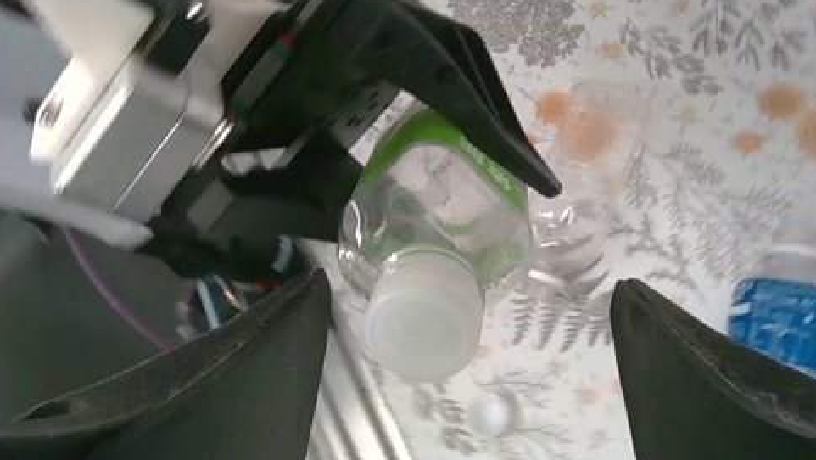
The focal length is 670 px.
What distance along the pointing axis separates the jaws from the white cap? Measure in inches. 0.4 inches
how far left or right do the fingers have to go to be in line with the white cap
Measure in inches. 0.5 inches left
